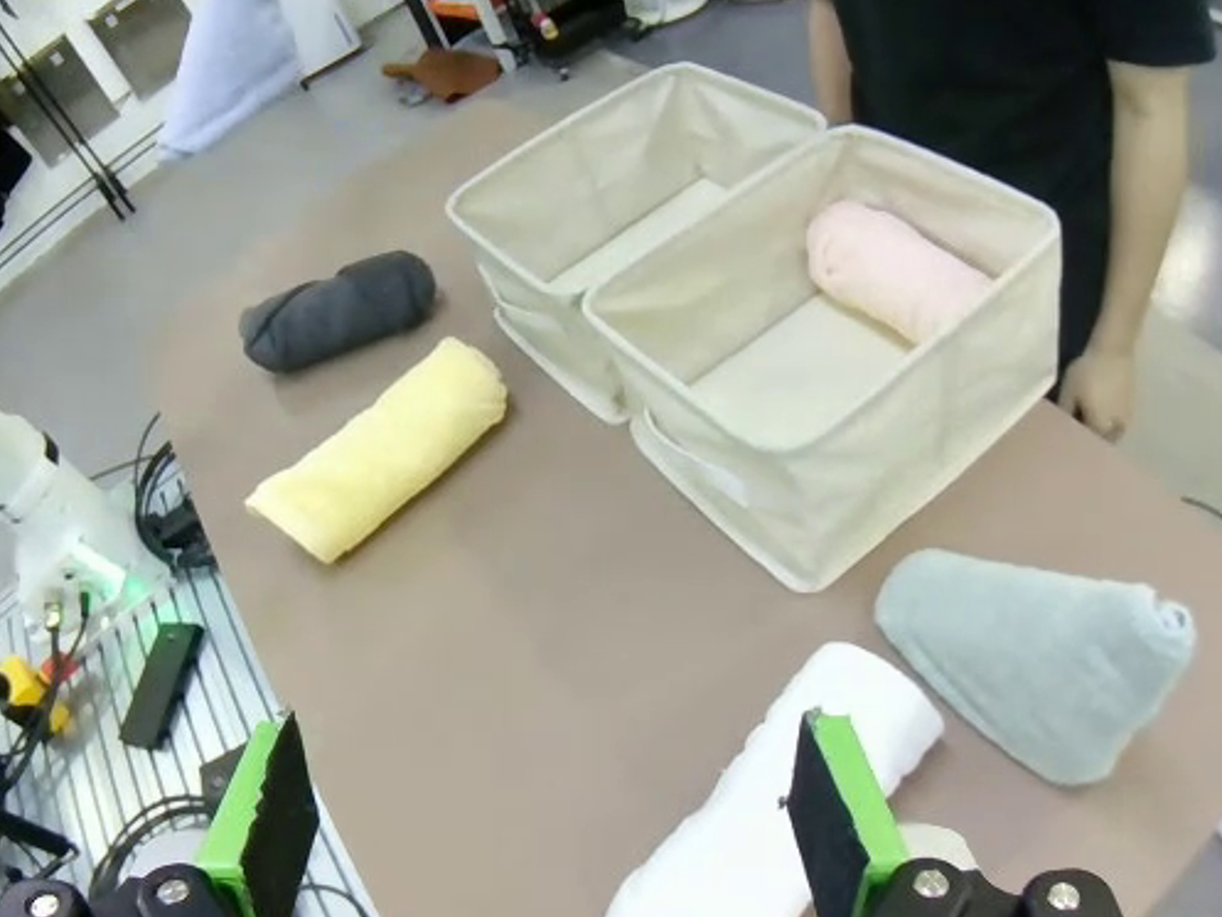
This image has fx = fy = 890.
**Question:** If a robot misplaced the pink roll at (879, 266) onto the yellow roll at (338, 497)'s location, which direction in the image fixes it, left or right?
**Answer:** right

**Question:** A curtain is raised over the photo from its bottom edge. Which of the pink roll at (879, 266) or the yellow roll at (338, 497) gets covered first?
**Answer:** the yellow roll

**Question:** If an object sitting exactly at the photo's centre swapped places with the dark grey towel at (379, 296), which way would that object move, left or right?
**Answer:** left

